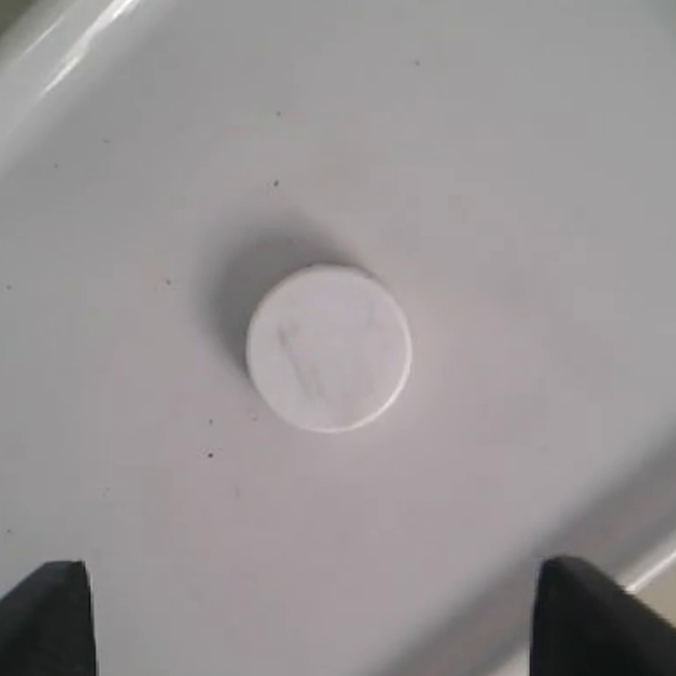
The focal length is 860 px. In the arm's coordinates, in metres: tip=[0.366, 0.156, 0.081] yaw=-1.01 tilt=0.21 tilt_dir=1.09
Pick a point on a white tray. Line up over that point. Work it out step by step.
White tray: at (589, 209)
Where the gripper would land: (347, 448)
Offset right in the picture ≈ 0.056 m
Offset up in the picture ≈ 0.061 m
Picture right, in the arm's axes = (cos(yaw), sin(yaw)) = (cos(-1.01), sin(-1.01)) = (0.532, -0.847)
Picture up, in the arm's axes = (-sin(yaw), cos(yaw)) = (0.847, 0.532)
Move = offset right · picture right + offset up · picture up = 0.056 · (0.532, -0.847) + 0.061 · (0.847, 0.532) = (0.081, -0.015) m
Goal = tip + move = (0.366, 0.156) + (0.081, -0.015) = (0.447, 0.141) m
Length of the move = √(0.081² + (-0.015)²) = 0.082 m
Lined up to begin with (within 0.02 m)? 0.082 ≥ 0.02, so no
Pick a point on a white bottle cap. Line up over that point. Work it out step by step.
White bottle cap: at (331, 347)
Where the gripper would land: (347, 448)
Offset right in the picture ≈ -0.004 m
Offset up in the picture ≈ 0.027 m
Picture right, in the arm's axes = (cos(yaw), sin(yaw)) = (cos(-1.01), sin(-1.01)) = (0.532, -0.847)
Picture up, in the arm's axes = (-sin(yaw), cos(yaw)) = (0.847, 0.532)
Move = offset right · picture right + offset up · picture up = -0.004 · (0.532, -0.847) + 0.027 · (0.847, 0.532) = (0.021, 0.018) m
Goal = tip + move = (0.366, 0.156) + (0.021, 0.018) = (0.387, 0.174) m
Length of the move = √(0.021² + 0.018²) = 0.028 m
Lined up to begin with (within 0.02 m)? 0.028 ≥ 0.02, so no
